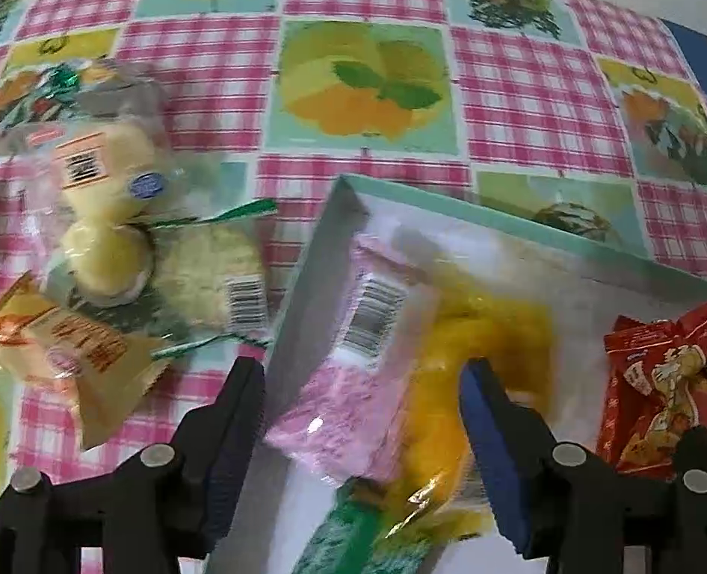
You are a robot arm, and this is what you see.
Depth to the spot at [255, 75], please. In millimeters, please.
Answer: 272 mm
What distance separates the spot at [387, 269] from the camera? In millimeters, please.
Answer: 197 mm
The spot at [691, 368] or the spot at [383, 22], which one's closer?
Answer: the spot at [691, 368]
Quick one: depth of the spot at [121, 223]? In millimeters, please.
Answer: 214 mm
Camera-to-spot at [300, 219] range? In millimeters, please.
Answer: 244 mm
